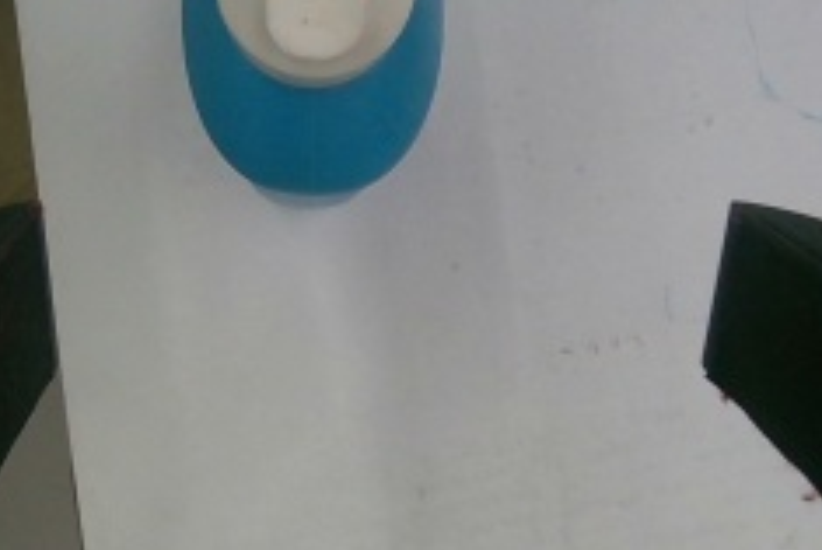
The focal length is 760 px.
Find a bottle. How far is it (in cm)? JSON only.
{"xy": [309, 1], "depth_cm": 11.4}
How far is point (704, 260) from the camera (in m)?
0.315
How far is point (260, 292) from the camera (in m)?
0.314
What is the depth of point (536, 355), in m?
0.314
